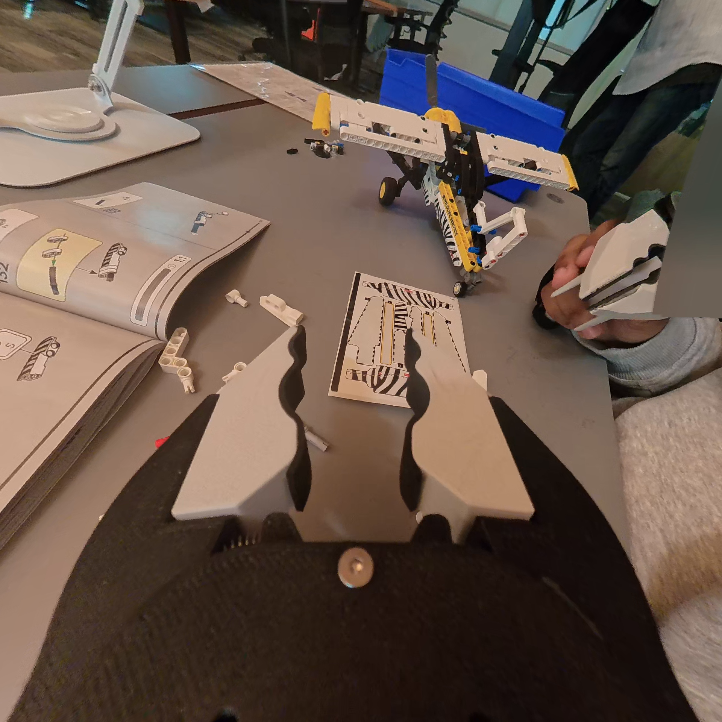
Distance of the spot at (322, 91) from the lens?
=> 62.7 cm or so.
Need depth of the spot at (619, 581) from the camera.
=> Estimated at 5.2 cm.
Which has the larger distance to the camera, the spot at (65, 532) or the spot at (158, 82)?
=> The spot at (158, 82), it's more distant.
